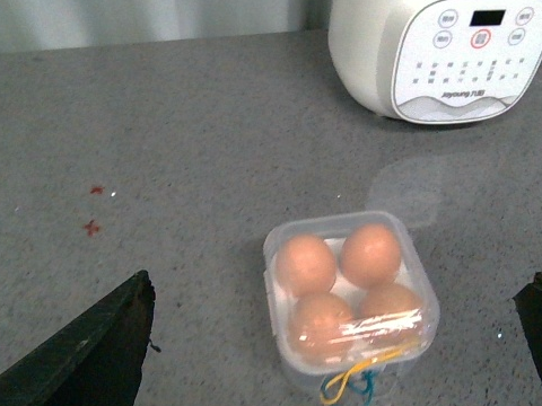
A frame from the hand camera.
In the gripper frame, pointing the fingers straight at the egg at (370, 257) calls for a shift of 1.6 inches to the right and 4.6 inches down.
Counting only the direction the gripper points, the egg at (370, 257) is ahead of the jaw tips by 6.3 inches.
